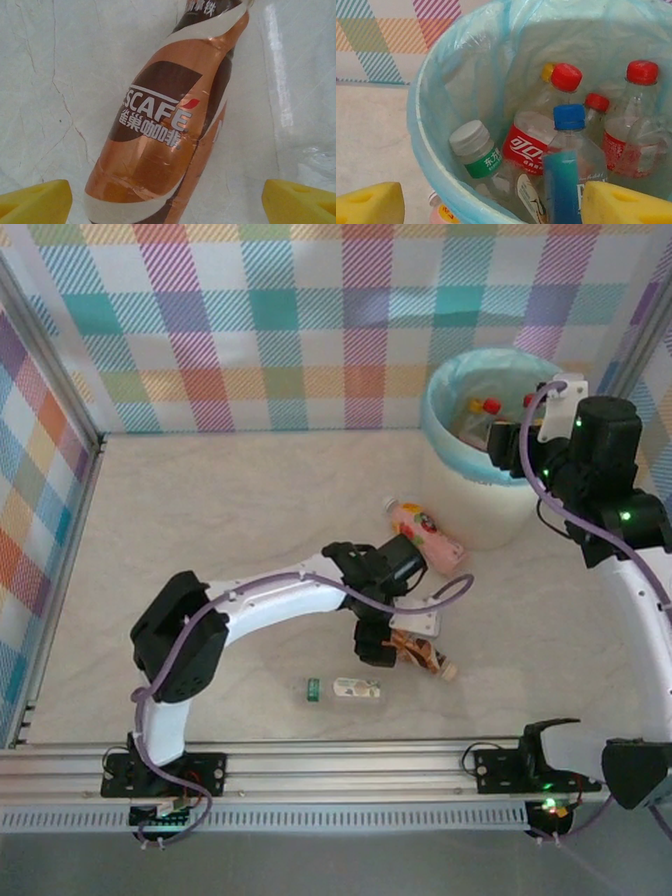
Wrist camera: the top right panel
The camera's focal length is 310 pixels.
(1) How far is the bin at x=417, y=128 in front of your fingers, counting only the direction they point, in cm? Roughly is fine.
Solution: 12 cm
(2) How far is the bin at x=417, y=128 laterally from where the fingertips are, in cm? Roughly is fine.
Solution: left by 5 cm
